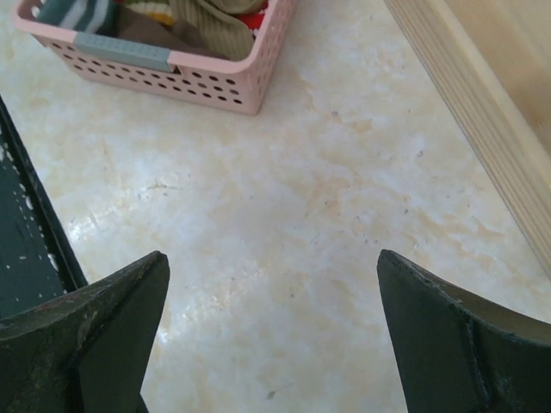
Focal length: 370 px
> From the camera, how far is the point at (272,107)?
35.4 cm.
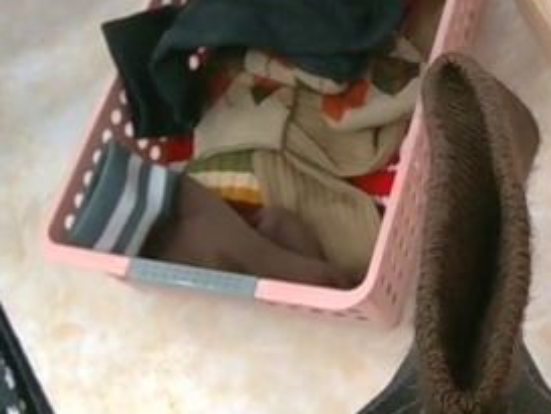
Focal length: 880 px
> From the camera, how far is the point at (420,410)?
9.9 cm.
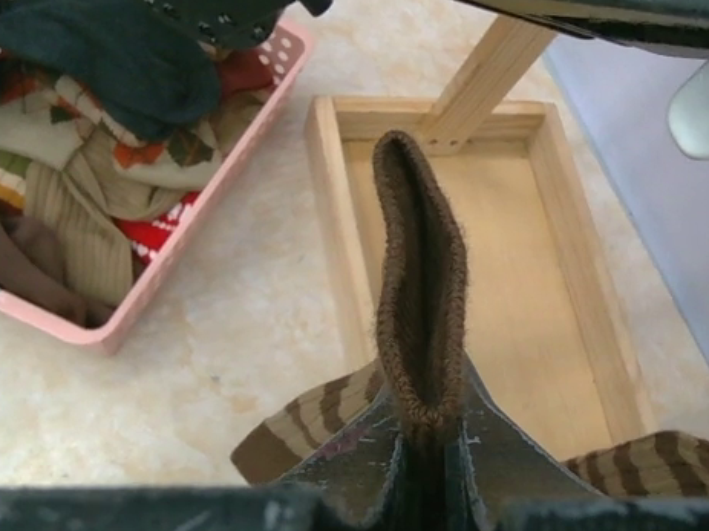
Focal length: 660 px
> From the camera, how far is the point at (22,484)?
45.4 cm.
